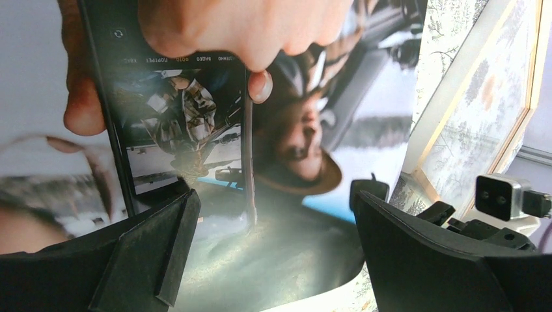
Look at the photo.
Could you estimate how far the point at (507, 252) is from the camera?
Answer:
Approximately 6.5 cm
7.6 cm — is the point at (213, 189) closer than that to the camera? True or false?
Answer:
False
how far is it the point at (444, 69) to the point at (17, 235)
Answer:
Approximately 35.9 cm
